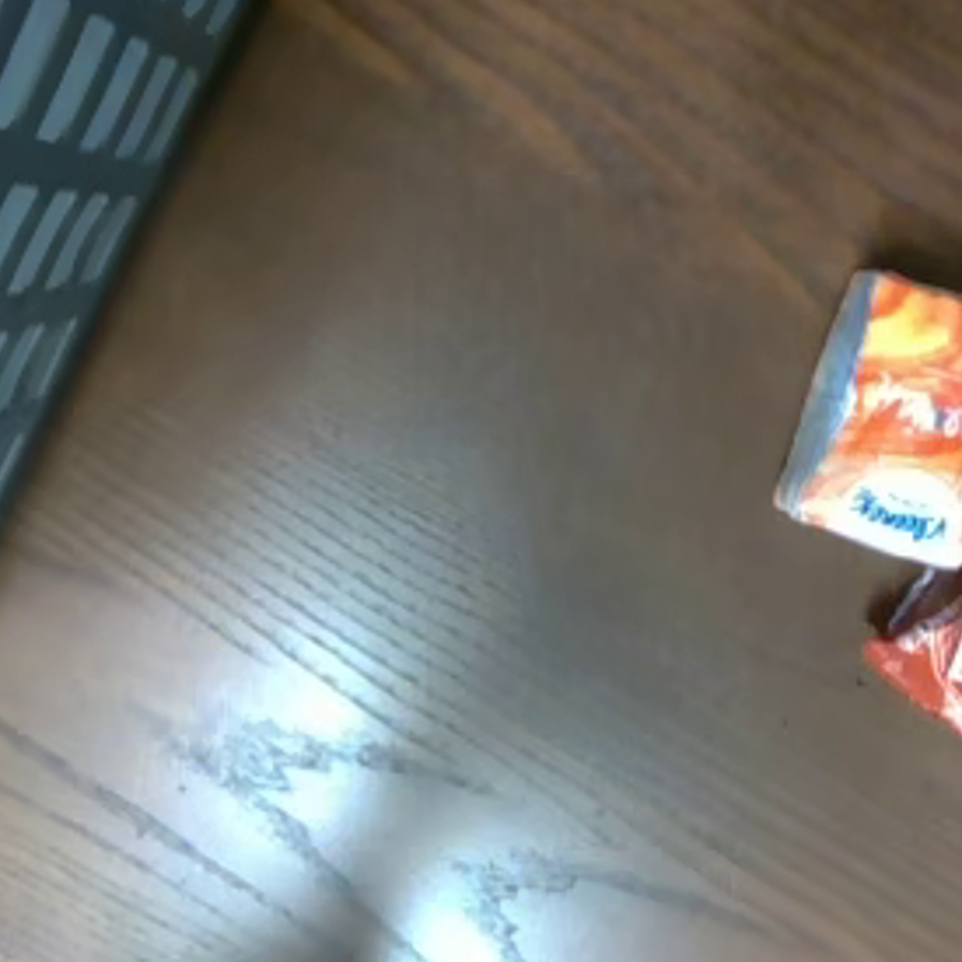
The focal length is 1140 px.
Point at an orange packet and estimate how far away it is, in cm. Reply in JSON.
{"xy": [928, 358], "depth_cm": 30.9}
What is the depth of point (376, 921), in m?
0.39
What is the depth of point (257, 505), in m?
0.36
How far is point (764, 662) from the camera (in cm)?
36.4
